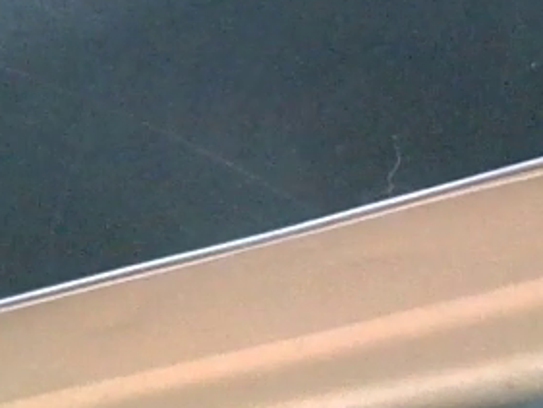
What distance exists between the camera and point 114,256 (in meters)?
0.107

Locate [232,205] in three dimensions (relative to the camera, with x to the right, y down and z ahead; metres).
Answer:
(-0.005, 0.000, 0.103)

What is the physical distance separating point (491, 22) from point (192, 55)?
3.9cm

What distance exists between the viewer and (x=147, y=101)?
0.102 meters

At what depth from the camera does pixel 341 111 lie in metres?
0.099

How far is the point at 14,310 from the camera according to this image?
0.318ft

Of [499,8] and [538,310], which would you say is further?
[499,8]

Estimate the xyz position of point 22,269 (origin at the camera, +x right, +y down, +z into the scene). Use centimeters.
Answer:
(-3.6, 0.9, 10.9)

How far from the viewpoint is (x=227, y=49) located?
10.0 centimetres

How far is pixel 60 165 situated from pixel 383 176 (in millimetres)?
45

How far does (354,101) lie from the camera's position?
0.323 feet

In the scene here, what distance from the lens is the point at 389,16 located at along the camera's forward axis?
96 millimetres

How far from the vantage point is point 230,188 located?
0.103 meters

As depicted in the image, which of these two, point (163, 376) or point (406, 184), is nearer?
point (163, 376)

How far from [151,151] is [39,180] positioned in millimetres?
17

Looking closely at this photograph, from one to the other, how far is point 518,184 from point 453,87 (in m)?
0.018

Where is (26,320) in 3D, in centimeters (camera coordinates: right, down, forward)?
(-2.8, 1.3, 8.9)

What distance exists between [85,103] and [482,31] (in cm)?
5.4

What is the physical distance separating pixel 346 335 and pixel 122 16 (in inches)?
2.48

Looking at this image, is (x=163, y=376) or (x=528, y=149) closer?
(x=163, y=376)

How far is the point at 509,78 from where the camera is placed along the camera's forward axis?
9.5 centimetres
